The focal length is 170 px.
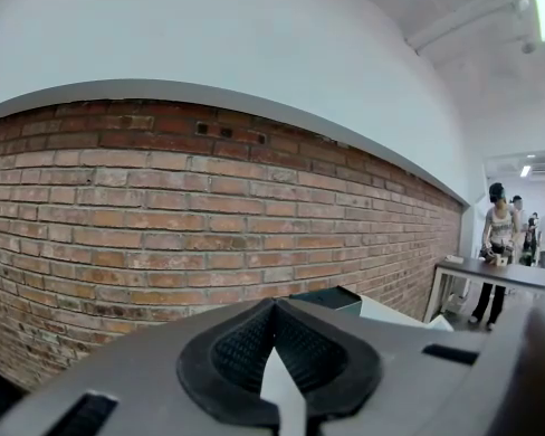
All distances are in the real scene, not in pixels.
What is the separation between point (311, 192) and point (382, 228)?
1.645ft

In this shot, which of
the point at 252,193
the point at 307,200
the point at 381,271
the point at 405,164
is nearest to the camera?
the point at 252,193

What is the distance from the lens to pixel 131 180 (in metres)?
0.405

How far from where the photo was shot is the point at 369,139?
1.822ft

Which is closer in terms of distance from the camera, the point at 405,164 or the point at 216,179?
the point at 216,179

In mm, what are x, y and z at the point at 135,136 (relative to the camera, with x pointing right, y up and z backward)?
(-415, 244, -400)

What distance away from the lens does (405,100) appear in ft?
2.293

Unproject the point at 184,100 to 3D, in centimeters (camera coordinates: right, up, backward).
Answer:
(-25.3, 33.9, -39.6)

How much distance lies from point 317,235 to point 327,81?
1.871 feet

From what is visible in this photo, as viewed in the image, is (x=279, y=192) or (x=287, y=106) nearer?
(x=287, y=106)

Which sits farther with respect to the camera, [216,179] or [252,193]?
[252,193]

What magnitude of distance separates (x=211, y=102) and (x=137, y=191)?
1.106ft

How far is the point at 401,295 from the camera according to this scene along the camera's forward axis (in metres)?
0.946

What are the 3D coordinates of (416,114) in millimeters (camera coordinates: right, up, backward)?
(875, 632, -742)

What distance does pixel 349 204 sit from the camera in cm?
70.4

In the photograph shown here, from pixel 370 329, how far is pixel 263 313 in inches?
2.36

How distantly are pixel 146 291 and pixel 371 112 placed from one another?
1.033 m

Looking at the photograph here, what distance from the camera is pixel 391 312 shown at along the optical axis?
0.563 m

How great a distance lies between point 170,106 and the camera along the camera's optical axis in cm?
43.1

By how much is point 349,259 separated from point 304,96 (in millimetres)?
672

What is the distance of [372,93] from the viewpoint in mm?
567

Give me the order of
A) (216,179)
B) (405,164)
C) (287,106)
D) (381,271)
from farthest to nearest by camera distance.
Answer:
1. (381,271)
2. (405,164)
3. (216,179)
4. (287,106)

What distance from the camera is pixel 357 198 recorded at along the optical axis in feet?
2.381
